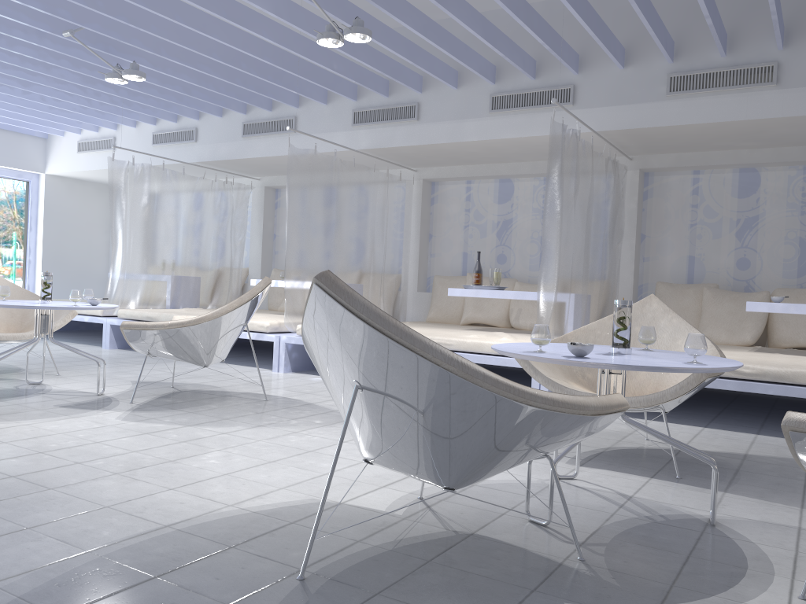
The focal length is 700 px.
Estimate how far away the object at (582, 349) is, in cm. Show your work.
Edge pixels: (567, 346), (593, 348)
Real span ≈ 8.2 cm
Apparent span = √((593 - 567)² + (348 - 346)²) = 26 px
Distance = focal length · real span / apparent span = 700 · 8.2 / 26 = 220.8 cm
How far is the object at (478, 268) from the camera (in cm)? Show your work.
Edge pixels: (478, 251), (477, 285)
Real span ≈ 28.9 cm
Apparent span = √((478 - 477)² + (285 - 251)²) = 34 px
Distance = focal length · real span / apparent span = 700 · 28.9 / 34 = 595.0 cm
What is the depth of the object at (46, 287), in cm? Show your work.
Edge pixels: (47, 271), (46, 300)
Real span ≈ 17.4 cm
Apparent span = √((47 - 46)² + (300 - 271)²) = 29 px
Distance = focal length · real span / apparent span = 700 · 17.4 / 29 = 420.0 cm
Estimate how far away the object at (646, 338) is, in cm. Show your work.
Edge pixels: (647, 326), (647, 350)
Real span ≈ 9.3 cm
Apparent span = 350 - 326 = 24 px
Distance = focal length · real span / apparent span = 700 · 9.3 / 24 = 271.3 cm
